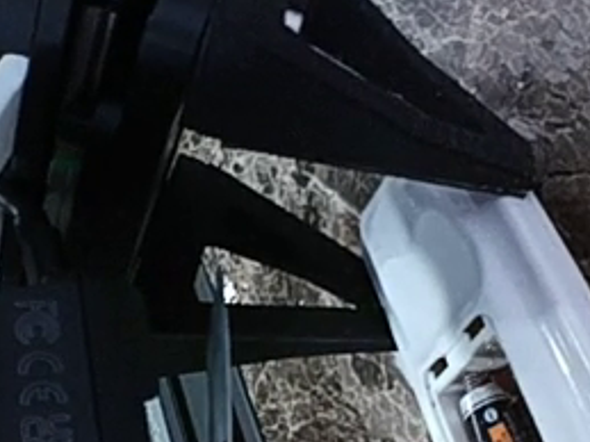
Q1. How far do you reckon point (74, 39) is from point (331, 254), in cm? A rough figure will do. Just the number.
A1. 10

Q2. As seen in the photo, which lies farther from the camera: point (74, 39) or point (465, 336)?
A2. point (465, 336)

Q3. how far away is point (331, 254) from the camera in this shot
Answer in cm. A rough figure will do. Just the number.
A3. 20

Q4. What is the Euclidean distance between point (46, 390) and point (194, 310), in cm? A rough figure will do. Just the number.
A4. 8

